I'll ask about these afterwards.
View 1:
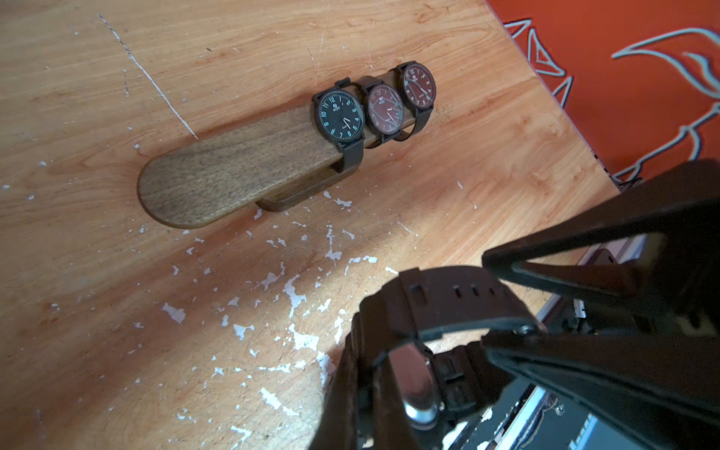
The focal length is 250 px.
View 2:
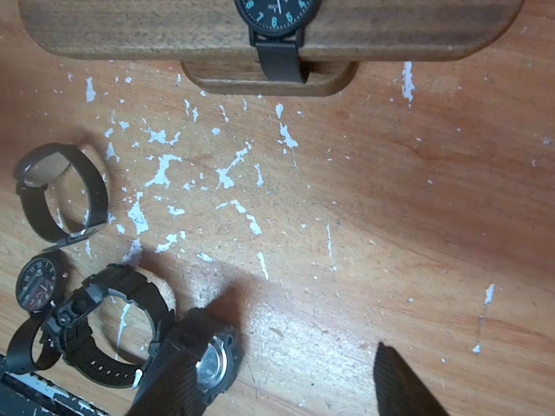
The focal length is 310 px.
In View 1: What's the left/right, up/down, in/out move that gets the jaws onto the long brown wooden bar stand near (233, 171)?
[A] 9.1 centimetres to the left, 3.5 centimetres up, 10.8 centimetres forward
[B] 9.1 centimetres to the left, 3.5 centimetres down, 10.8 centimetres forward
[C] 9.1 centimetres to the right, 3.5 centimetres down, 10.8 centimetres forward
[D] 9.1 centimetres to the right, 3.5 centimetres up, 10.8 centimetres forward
A
